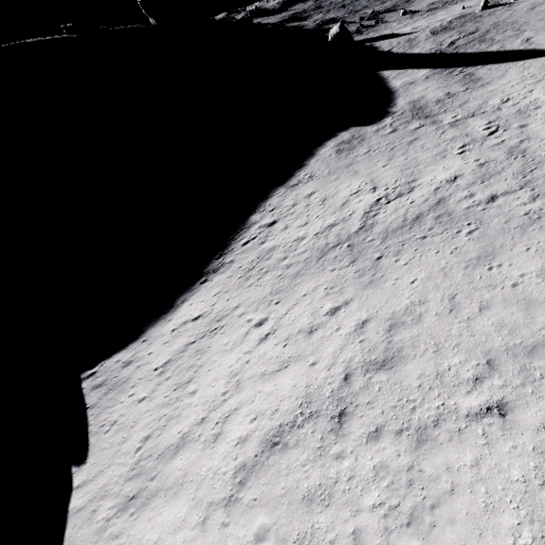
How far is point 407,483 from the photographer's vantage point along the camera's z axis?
7.44m

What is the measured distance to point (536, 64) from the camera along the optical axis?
27464mm

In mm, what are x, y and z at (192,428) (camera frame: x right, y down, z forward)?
(-2895, 5691, 11034)

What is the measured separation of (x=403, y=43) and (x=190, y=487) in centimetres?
5927

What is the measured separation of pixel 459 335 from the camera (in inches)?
388

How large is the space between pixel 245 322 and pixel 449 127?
2188 cm

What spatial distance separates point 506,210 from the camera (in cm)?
1363

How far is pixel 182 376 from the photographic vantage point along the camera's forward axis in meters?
13.2

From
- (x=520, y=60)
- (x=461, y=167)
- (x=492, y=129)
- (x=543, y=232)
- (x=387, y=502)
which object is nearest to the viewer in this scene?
(x=387, y=502)

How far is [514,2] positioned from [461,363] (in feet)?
204

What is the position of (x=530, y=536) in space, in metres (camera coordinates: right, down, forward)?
(5.08, 5.22, 5.99)

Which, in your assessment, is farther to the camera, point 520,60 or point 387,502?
point 520,60

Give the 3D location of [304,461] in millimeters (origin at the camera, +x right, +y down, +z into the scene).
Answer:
(929, 5439, 8751)

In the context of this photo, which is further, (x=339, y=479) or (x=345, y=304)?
(x=345, y=304)

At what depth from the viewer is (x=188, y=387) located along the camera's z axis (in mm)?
12673

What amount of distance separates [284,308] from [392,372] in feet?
18.8

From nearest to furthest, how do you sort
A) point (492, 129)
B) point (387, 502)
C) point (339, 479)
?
1. point (387, 502)
2. point (339, 479)
3. point (492, 129)

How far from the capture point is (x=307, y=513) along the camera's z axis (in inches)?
304

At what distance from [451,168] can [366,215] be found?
20.2ft

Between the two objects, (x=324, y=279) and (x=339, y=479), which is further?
(x=324, y=279)

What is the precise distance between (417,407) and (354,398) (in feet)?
5.90

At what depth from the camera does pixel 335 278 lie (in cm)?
1447

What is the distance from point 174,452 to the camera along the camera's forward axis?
1057 centimetres
